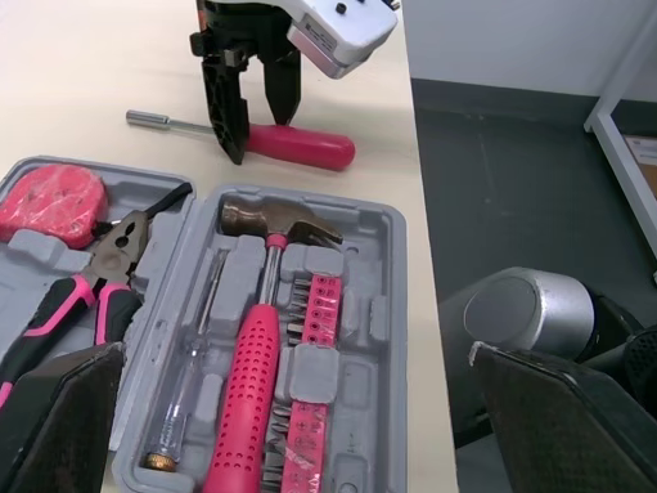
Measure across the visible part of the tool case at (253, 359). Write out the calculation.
Actual span ≈ 13.4 cm
Opposite edges: (125, 342), (405, 381)
Span in the image = sqrt((405 - 125)^2 + (381 - 342)^2) = 283 px
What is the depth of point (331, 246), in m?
0.297
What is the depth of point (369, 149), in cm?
37.2
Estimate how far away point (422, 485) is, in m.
0.224
